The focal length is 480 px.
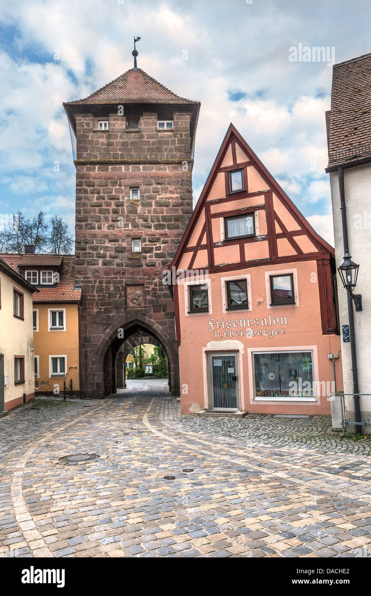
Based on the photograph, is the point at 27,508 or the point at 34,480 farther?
the point at 34,480

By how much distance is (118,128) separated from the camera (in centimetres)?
2630

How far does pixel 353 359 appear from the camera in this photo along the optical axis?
10766 millimetres

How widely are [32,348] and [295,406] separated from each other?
13.6 metres

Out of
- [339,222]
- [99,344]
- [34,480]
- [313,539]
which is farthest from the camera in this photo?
[99,344]

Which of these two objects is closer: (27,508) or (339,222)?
(27,508)

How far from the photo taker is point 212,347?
52.1 feet

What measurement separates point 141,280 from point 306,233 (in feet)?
40.2

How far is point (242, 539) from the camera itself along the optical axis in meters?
4.78

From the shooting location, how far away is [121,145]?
1033 inches

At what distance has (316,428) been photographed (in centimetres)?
1194

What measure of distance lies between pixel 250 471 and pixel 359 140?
8114mm

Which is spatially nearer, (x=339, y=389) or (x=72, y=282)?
(x=339, y=389)

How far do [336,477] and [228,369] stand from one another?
333 inches

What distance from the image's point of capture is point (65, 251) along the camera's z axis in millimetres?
37594

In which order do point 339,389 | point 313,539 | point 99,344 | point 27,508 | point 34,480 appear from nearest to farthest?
1. point 313,539
2. point 27,508
3. point 34,480
4. point 339,389
5. point 99,344

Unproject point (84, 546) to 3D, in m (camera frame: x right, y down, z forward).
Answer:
(-1.01, 2.46, 4.72)

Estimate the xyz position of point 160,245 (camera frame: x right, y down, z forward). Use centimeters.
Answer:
(-134, -281, 2545)

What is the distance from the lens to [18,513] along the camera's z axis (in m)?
5.92

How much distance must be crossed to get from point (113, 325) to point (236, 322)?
11.1 metres

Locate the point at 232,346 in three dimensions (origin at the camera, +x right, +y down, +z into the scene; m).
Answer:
(1.53, 1.59, 15.54)

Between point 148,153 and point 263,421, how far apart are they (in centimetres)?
1751
